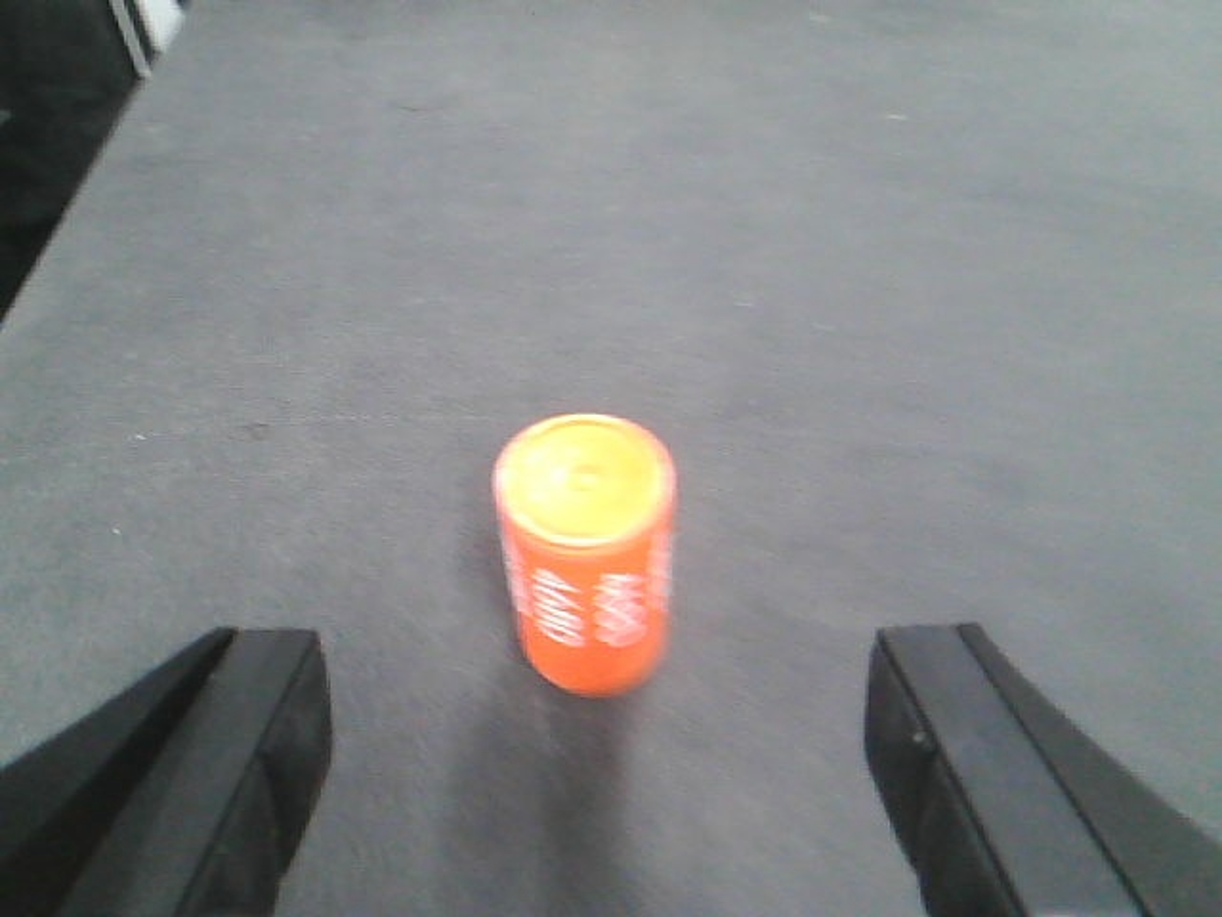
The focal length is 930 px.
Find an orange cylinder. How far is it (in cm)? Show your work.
Position in the image: (583, 482)
Edges: (505, 554), (669, 554)
Size in the image = 669 - 505 = 164 px
Actual size ≈ 4.6 cm
Distance from the camera = focal length * actual size / size in the image = 930 * 4.6 / 164 = 26.1 cm
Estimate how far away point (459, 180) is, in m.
0.487
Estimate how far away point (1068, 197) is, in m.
0.484
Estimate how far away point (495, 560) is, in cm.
32.7
